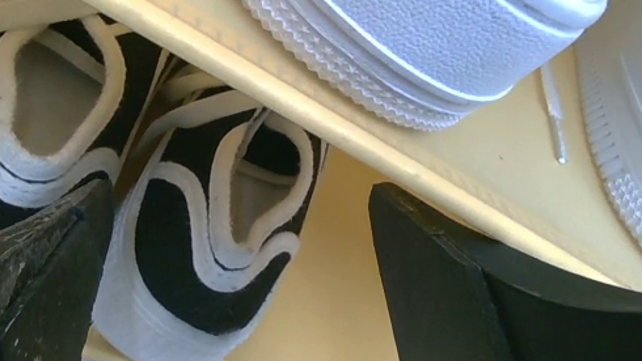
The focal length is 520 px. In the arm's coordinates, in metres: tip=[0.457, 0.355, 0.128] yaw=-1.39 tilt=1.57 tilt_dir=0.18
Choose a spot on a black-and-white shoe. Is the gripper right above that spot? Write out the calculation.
Black-and-white shoe: pixel (205, 245)
Where the gripper would land: (203, 232)
Offset right in the picture ≈ 0.001 m
Offset up in the picture ≈ -0.003 m
Picture right, in the arm's axes = (cos(yaw), sin(yaw)) = (cos(-1.39), sin(-1.39)) = (0.180, -0.984)
Picture up, in the arm's axes = (-sin(yaw), cos(yaw)) = (0.984, 0.180)
Move = offset right * picture right + offset up * picture up = 0.001 * (0.180, -0.984) + (-0.003) * (0.984, 0.180) = (-0.003, -0.002) m
New position = tip + move = (0.457, 0.355) + (-0.003, -0.002) = (0.454, 0.353) m
Length of the move = sqrt((-0.003)^2 + (-0.002)^2) = 0.004 m
Lined up (within 0.02 m)? 0.004 < 0.02, so yes
